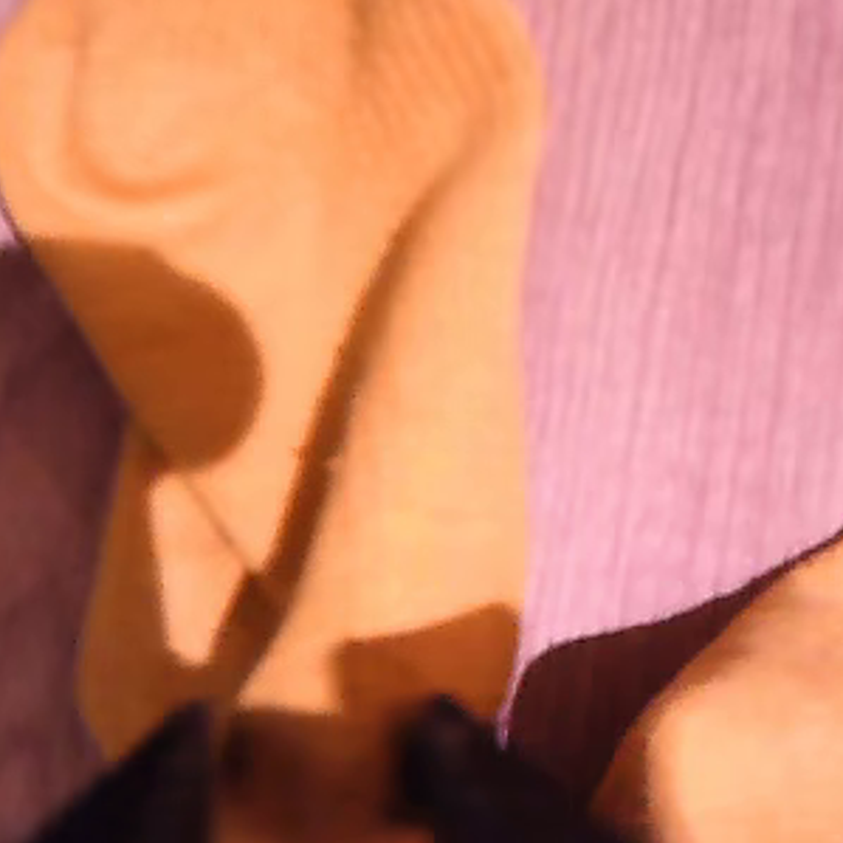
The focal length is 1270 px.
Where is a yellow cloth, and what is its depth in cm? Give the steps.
Location: (269, 85)
Opposite edges: (26, 236), (513, 330)
Apparent size = sqrt((513 - 26)**2 + (330 - 236)**2) = 496 px
Physical size ~ 6.6 cm
Depth = focal length * physical size / apparent size = 1270 * 6.6 / 496 = 16.9 cm
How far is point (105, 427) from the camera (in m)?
0.177
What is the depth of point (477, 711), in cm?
14.7
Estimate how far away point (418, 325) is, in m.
0.148
